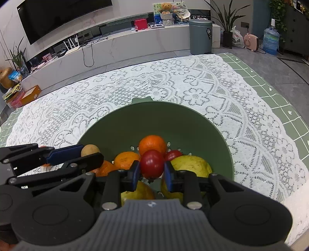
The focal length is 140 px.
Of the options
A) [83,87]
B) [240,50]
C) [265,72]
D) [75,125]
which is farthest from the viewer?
[240,50]

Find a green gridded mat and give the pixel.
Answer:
(279,96)

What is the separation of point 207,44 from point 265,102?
130.0cm

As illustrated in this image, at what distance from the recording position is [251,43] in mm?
1357

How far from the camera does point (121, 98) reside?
1.213 ft

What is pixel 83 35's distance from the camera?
4.550 ft

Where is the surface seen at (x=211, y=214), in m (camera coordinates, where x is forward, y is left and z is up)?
(0.049, -0.025, -0.035)

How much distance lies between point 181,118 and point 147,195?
4.53 inches

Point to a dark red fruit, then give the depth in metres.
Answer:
(151, 163), 0.136 metres

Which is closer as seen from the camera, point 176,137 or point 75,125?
point 176,137

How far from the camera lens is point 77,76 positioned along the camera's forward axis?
5.054 ft

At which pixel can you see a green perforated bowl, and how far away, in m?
[154,120], 0.225 m

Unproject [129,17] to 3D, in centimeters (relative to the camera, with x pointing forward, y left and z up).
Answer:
(137.8, 27.5, 138.8)

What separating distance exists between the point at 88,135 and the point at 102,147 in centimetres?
3.3

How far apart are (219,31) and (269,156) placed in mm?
1752

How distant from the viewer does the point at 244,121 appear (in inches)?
10.18

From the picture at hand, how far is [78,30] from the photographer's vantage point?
1.32 meters

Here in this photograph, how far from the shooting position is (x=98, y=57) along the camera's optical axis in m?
1.45

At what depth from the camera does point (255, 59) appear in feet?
4.12

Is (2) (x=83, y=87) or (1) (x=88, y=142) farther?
(2) (x=83, y=87)
